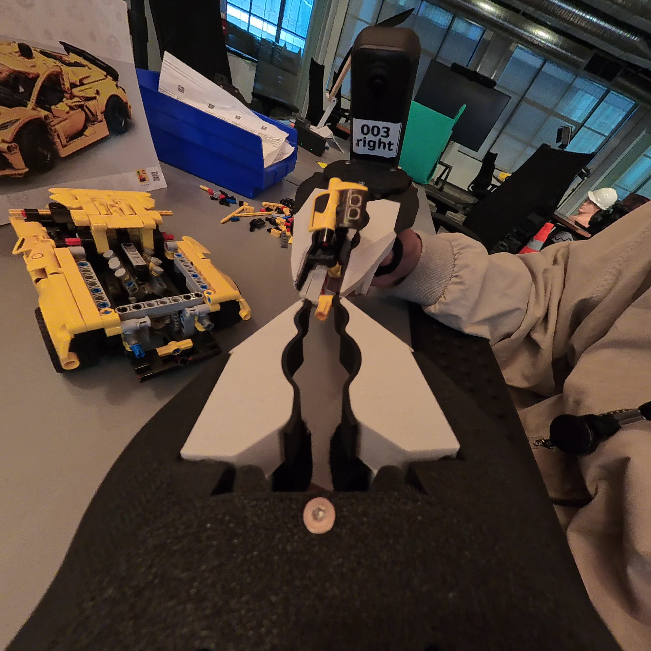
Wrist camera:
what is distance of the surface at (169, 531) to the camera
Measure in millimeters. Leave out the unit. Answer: 47
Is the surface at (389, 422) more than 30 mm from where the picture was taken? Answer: Yes.
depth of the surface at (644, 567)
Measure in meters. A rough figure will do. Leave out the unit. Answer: 0.17
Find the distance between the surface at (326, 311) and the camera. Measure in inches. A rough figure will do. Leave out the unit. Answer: 6
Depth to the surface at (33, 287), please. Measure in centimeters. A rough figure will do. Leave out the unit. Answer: 22
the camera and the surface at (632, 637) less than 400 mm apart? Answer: Yes.
